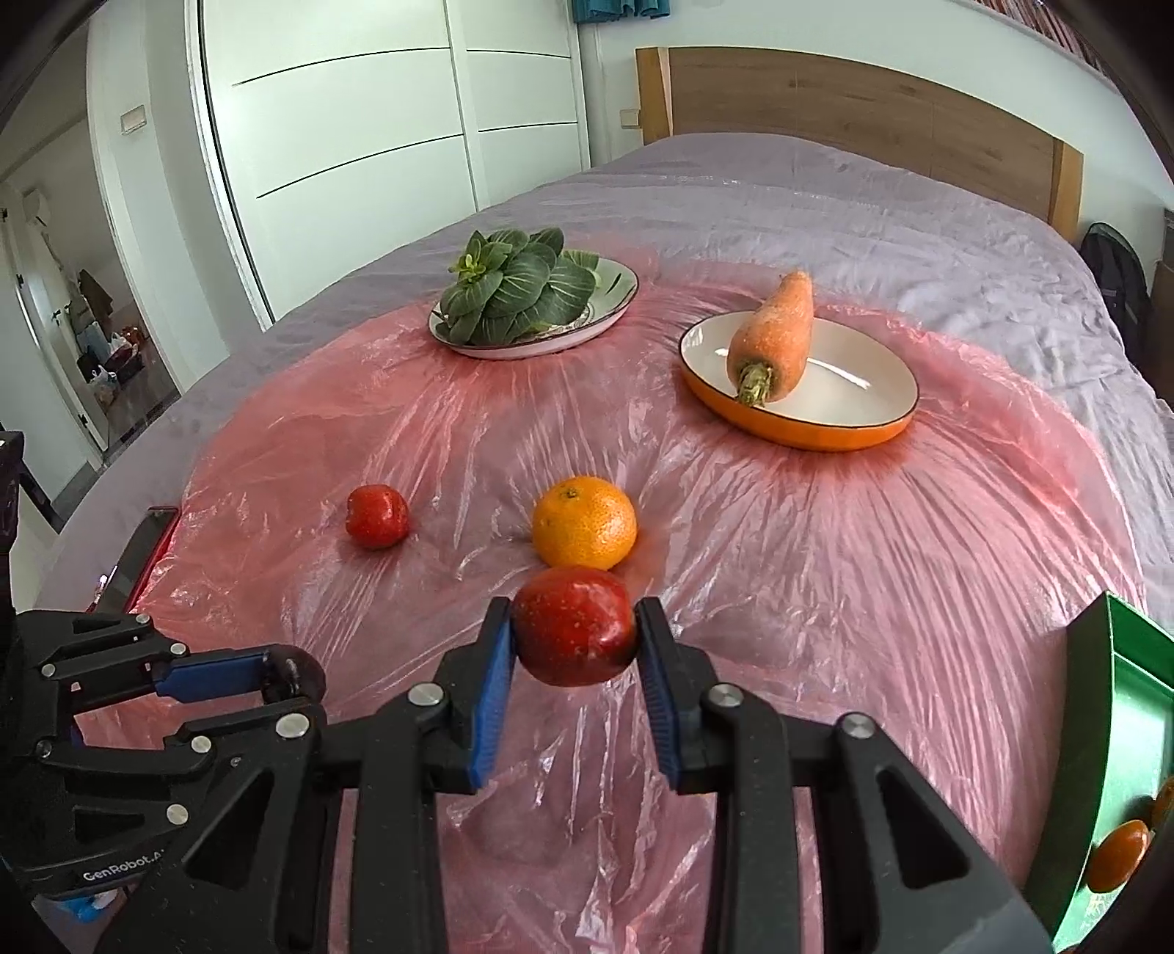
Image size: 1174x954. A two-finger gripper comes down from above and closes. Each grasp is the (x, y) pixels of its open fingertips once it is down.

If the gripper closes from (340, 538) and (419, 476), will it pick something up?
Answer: No

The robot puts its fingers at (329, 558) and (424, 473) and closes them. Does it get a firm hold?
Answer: No

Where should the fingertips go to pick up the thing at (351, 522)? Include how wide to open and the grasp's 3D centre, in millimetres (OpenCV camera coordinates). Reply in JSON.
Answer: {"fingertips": [[336, 520], [421, 511]], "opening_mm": 51, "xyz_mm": [-99, 12, 214]}

